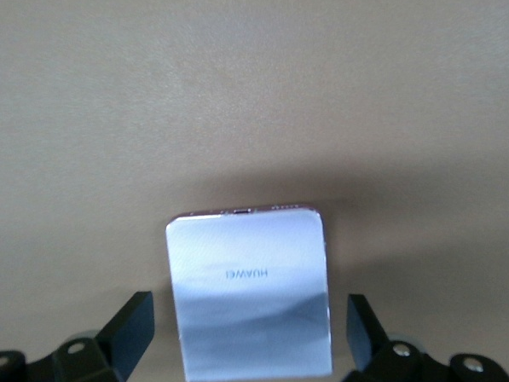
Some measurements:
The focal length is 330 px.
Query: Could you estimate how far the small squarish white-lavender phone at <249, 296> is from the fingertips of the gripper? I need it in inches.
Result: 0.4
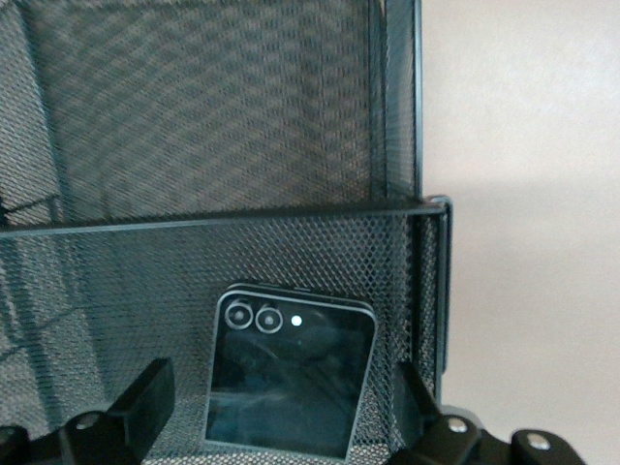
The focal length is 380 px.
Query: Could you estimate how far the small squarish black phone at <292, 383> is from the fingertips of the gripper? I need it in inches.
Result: 1.0
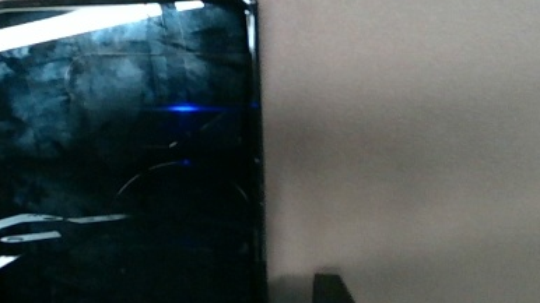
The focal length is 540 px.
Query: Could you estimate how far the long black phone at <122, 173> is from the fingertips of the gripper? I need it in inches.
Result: 1.8
